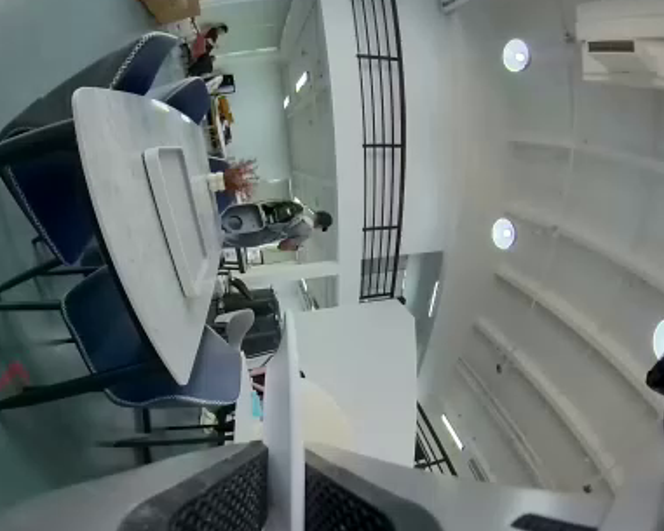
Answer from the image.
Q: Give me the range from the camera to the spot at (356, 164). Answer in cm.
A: 450.3 cm.
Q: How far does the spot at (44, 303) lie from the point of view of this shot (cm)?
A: It's roughly 43.3 cm from the lens.
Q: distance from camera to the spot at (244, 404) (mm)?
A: Somewhere near 1184 mm.
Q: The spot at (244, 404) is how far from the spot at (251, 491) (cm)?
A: About 134.4 cm, straight-line.
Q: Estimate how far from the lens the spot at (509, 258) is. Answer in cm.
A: 493.8 cm.
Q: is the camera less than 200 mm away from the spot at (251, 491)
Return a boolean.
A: True
